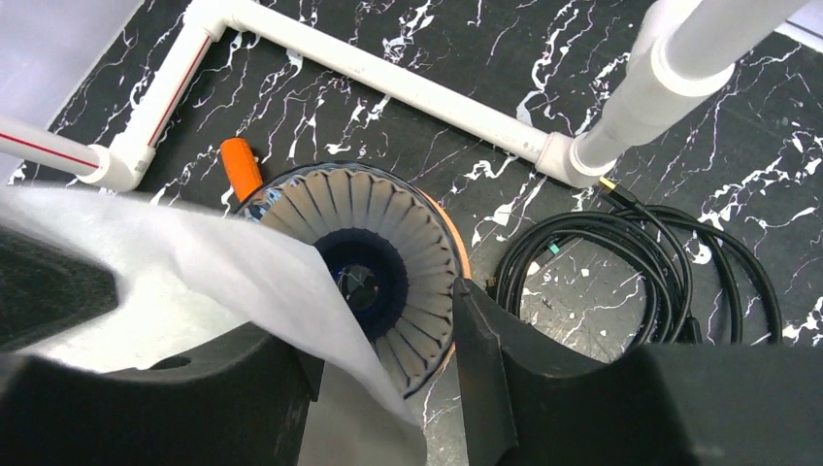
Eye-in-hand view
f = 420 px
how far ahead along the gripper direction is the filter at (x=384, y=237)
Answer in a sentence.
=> Moving straight along its axis, the tool tip reaches the level of the filter at (x=384, y=237) after 5.5 cm.
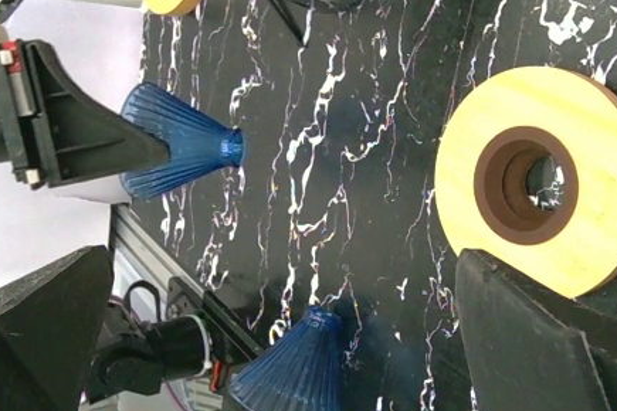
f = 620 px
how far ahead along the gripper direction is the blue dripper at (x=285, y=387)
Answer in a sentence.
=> Moving straight along its axis, the tool tip reaches the level of the blue dripper at (x=285, y=387) after 9.0 cm.
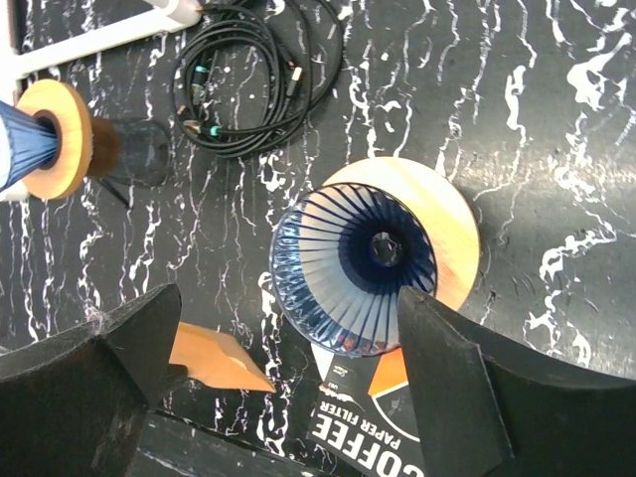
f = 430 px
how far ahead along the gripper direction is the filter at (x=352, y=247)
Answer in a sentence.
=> Moving straight along its axis, the tool tip reaches the level of the filter at (x=352, y=247) after 10.4 cm.
